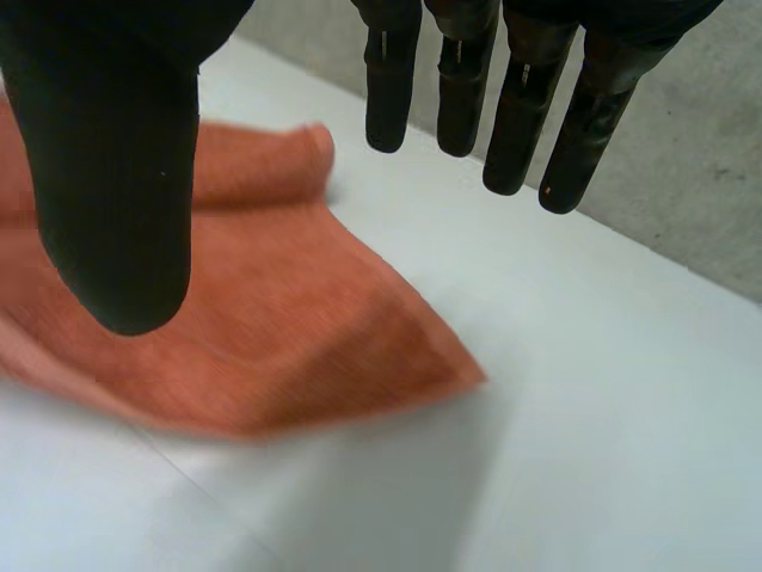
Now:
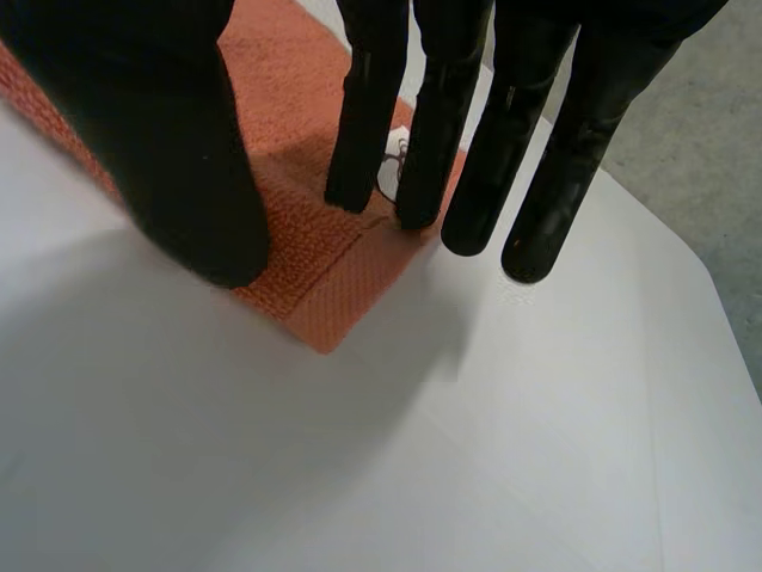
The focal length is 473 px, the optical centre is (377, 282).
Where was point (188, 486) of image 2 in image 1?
out of view
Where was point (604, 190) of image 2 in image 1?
[730, 318]
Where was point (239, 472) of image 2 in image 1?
out of view
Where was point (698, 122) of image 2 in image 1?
out of view
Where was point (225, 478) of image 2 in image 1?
out of view
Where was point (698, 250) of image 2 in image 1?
out of view
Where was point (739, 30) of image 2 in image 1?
out of view
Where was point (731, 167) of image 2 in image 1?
out of view
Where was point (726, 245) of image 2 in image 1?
out of view
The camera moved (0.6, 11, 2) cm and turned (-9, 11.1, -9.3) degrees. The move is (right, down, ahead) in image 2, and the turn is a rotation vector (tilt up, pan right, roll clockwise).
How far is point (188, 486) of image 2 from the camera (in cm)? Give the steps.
In image 1: out of view, so can't triangulate
Depth by eye ≈ 11.1 cm
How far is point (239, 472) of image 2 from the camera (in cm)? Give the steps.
In image 1: out of view, so can't triangulate
Depth by eye ≈ 11.9 cm
